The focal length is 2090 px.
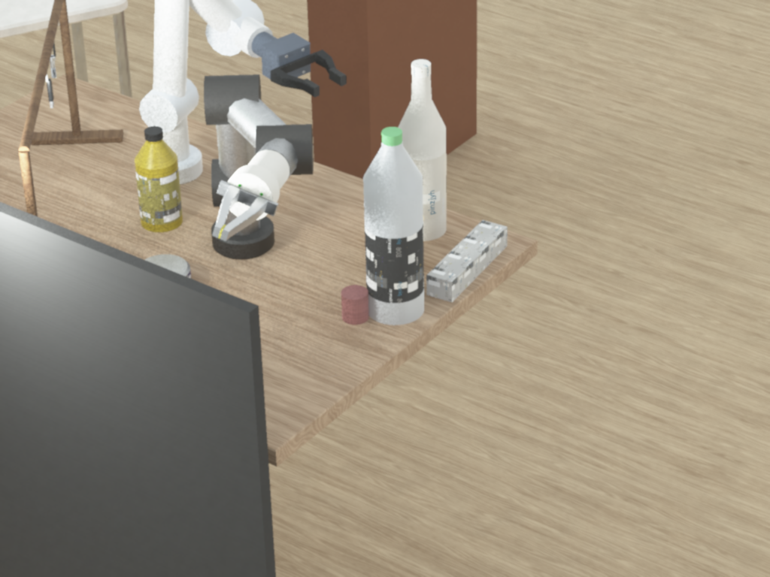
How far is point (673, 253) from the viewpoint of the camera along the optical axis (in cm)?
477.1

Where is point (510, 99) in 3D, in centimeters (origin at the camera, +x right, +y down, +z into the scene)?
(32.4, -48.9, 541.0)

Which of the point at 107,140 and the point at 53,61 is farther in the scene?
the point at 107,140

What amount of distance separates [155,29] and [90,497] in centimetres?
78.4

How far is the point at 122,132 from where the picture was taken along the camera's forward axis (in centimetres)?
368.2

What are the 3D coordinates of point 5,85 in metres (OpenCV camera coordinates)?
(-1.004, -0.538, 5.534)

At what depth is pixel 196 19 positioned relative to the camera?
584.2 cm

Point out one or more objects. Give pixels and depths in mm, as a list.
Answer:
- box [466,261]: 3256 mm
- cylinder [355,304]: 3161 mm

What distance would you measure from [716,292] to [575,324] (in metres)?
0.342

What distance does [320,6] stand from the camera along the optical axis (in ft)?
15.595

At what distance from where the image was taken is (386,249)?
3.107 metres

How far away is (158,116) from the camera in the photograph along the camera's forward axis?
348.2 cm

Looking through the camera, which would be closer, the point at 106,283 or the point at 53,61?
the point at 106,283

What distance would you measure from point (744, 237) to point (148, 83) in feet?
5.489

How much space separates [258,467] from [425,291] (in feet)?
1.655

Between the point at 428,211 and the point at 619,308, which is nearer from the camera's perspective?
the point at 428,211

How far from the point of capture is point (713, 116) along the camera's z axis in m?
5.313

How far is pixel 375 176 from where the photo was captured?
3059 mm
